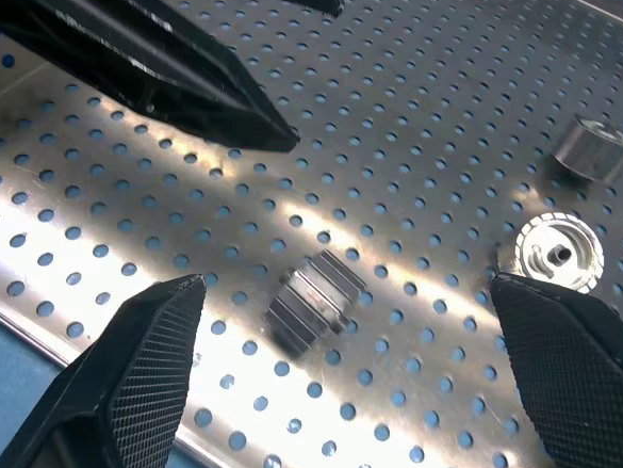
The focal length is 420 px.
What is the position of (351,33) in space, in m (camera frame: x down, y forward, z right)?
(-0.156, 0.329, 0.031)

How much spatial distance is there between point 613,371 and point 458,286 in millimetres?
175

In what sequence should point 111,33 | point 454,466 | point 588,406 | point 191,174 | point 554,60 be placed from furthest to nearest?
point 554,60 > point 191,174 > point 454,466 > point 111,33 > point 588,406

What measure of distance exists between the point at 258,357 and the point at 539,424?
136 mm

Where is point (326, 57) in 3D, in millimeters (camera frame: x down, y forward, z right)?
(-130, 311, 11)

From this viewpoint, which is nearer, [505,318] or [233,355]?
[505,318]

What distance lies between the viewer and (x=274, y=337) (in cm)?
20.4

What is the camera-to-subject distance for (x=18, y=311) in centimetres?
19.2

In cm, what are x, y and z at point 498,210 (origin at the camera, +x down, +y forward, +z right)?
(-1.5, 26.6, 11.7)

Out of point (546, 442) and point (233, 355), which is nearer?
point (546, 442)

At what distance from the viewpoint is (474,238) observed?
253 millimetres

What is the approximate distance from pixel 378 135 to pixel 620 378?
0.760 ft

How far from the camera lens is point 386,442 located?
19.2 centimetres

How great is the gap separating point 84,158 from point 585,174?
316 mm

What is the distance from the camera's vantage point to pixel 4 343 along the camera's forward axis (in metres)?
0.187

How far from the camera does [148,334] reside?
0.071 metres

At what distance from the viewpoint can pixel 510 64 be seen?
0.344 m

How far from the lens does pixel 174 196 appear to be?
23.0cm

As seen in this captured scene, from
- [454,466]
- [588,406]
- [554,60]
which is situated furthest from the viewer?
[554,60]

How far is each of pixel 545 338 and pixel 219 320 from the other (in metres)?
0.153

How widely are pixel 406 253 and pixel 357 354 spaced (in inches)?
2.60

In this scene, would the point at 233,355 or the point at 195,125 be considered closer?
the point at 195,125

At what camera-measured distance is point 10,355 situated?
18.5 centimetres
